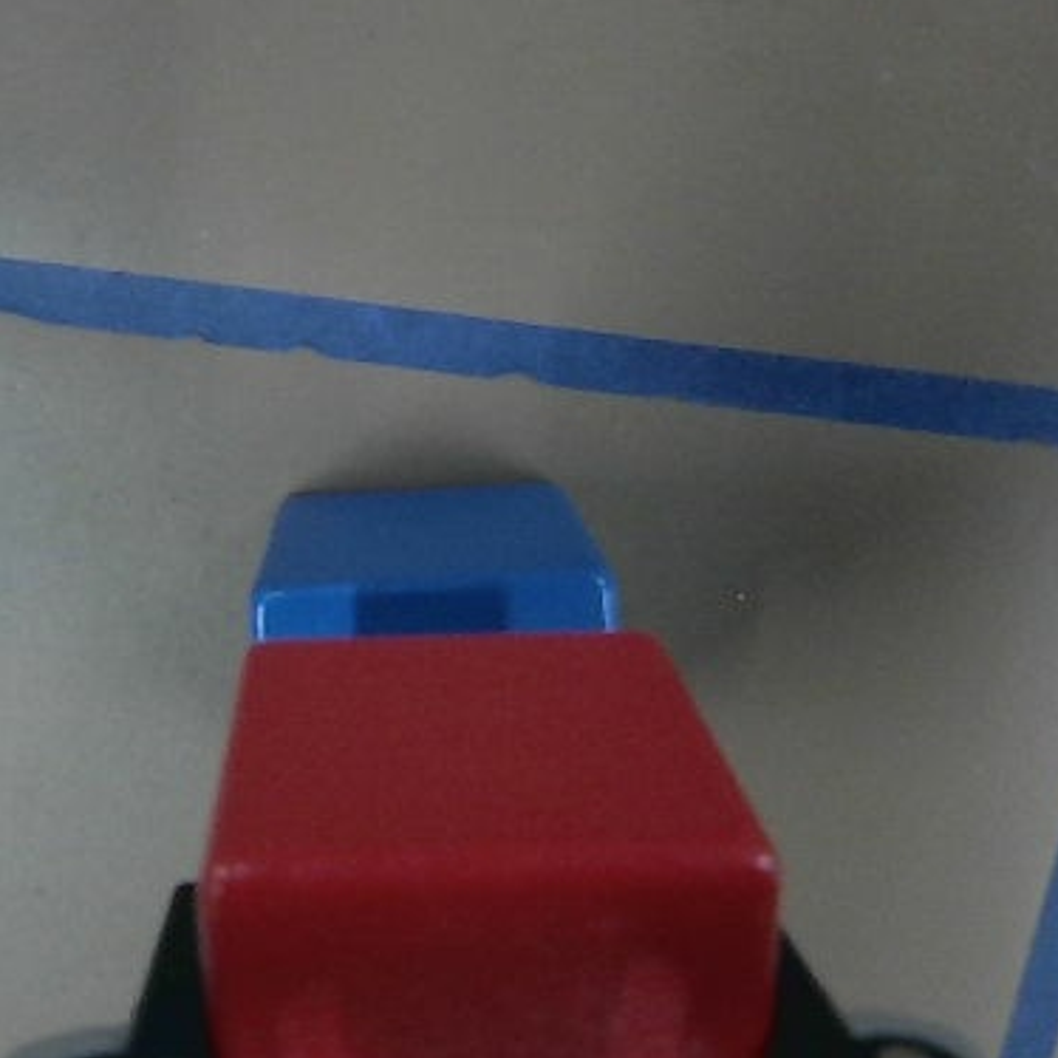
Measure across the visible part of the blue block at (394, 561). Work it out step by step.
Physical span ≈ 4.8 cm
Edges: (262, 565), (601, 555)
Span in pixels = √((601 − 262)² + (565 − 555)²) = 339 px
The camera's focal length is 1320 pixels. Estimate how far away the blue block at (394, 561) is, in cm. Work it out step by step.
Depth = focal length × physical span ÷ span in pixels = 1320 × 4.8 ÷ 339 = 18.7 cm
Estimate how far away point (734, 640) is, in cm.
22.9
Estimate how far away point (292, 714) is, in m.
0.137
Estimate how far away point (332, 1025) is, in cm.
11.8
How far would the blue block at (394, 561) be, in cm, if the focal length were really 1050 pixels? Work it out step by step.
Depth = focal length × physical span ÷ span in pixels = 1050 × 4.8 ÷ 339 = 14.9 cm
